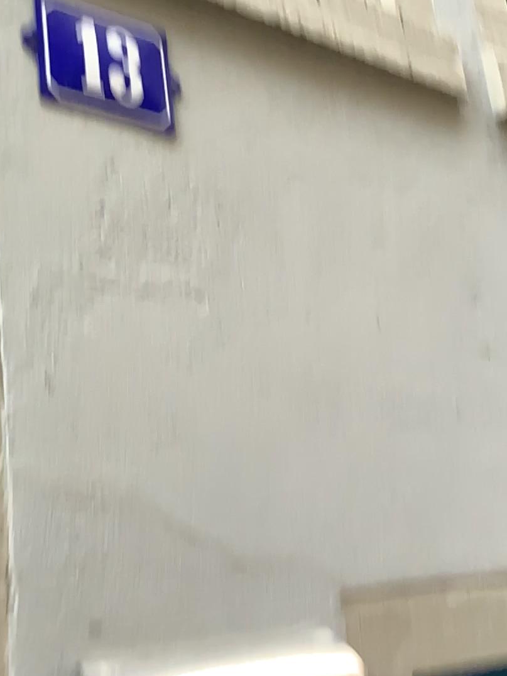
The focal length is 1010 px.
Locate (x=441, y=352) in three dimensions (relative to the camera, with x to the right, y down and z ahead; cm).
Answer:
(32, 2, 168)

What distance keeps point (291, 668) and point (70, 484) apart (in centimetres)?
34

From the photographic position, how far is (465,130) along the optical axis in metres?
1.90

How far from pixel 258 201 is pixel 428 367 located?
1.31 ft

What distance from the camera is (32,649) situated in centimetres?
107

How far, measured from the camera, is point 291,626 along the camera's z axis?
4.28 ft

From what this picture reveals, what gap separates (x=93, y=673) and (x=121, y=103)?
73cm

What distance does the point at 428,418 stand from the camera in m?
1.61

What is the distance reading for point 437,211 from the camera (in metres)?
1.78

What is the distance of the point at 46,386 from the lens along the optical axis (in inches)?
46.6

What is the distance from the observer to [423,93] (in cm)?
184

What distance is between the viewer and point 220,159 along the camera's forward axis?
4.82 feet

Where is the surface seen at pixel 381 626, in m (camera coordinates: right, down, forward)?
(0.18, 0.41, 1.41)

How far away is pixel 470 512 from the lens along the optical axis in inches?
63.5

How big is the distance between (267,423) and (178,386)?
0.50 ft

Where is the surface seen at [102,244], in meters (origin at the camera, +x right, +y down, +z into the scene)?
(-0.19, -0.12, 1.30)
